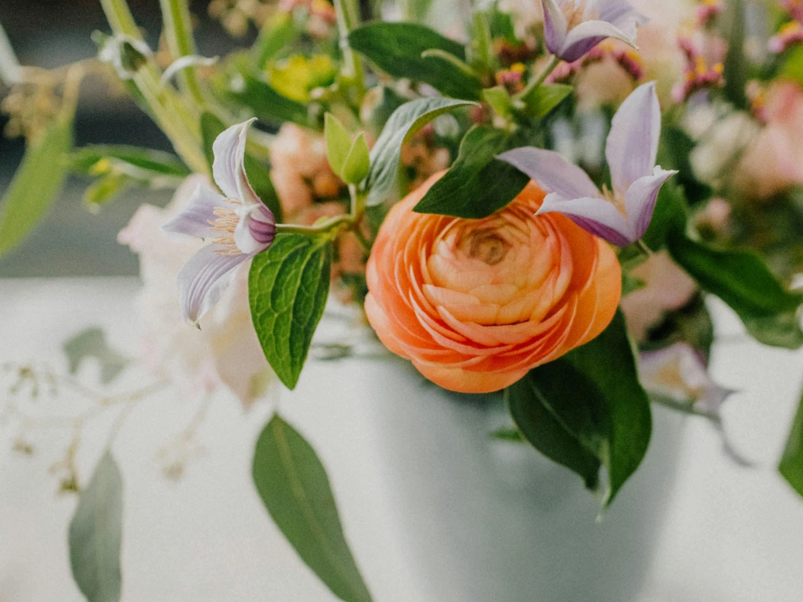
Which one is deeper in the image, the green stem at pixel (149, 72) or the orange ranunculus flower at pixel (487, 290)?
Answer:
The green stem
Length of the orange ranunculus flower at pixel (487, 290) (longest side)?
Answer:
75 millimeters
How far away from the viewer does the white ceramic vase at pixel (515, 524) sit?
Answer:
586 millimeters
